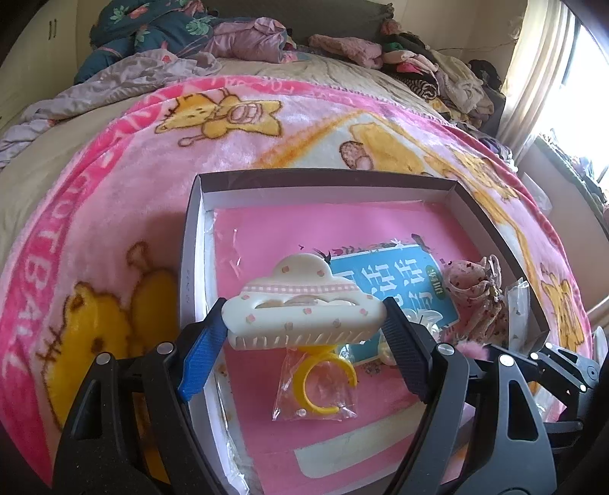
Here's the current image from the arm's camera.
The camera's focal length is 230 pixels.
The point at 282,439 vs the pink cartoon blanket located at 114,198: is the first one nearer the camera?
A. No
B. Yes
B.
